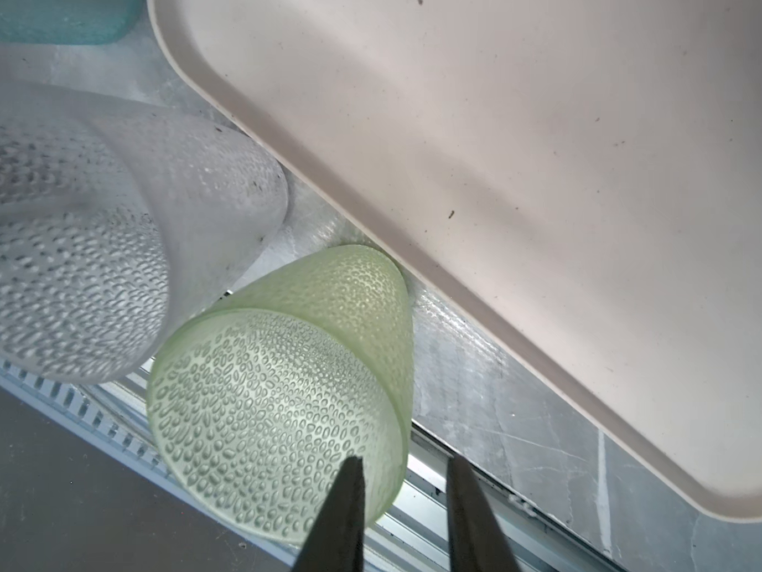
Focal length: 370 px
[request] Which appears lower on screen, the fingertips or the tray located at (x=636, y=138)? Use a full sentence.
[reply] The fingertips are lower in the picture.
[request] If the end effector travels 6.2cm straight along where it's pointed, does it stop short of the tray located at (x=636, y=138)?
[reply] yes
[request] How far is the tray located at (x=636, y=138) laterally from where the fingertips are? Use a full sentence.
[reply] To line the gripper up with the tray located at (x=636, y=138), it needs to move 9.7cm right.
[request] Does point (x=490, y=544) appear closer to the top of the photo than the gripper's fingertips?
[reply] No.
